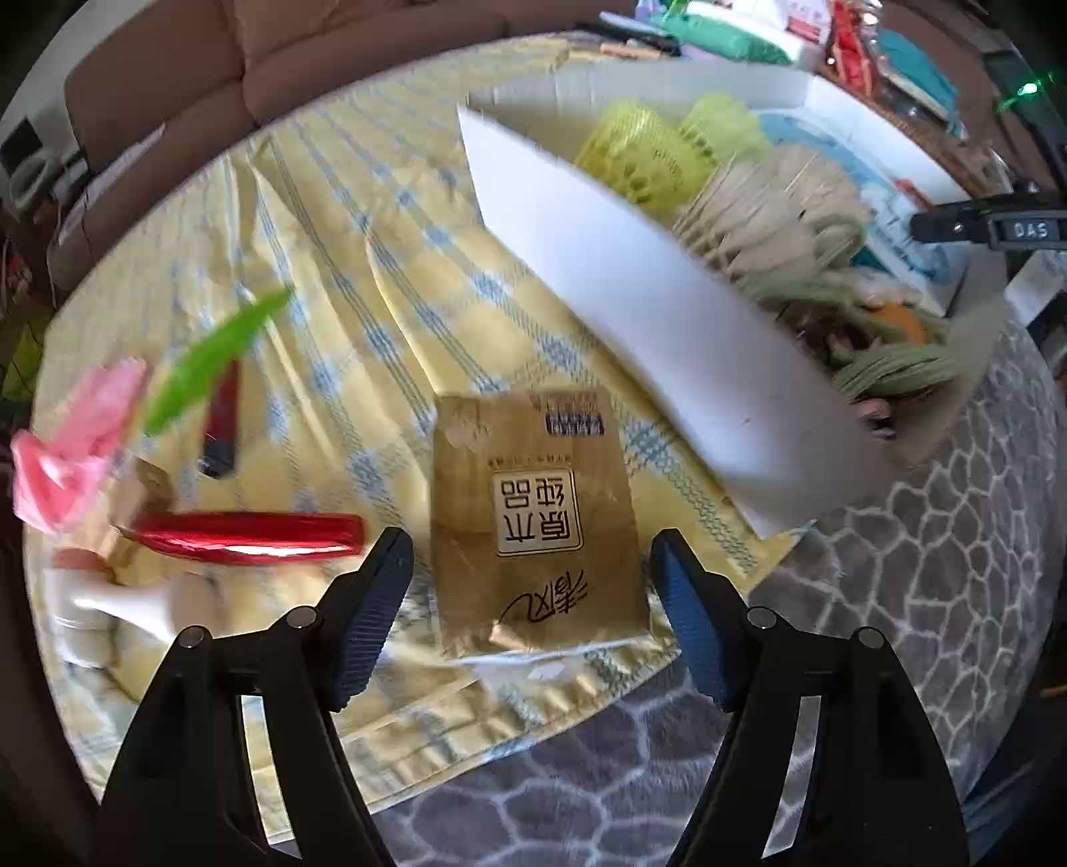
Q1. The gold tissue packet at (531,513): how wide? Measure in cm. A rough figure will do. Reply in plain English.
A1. Maybe 6cm.

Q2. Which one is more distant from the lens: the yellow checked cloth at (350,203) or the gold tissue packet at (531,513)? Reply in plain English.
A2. Farther: the yellow checked cloth

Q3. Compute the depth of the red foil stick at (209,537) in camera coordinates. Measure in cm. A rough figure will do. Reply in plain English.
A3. Estimated at 11cm.

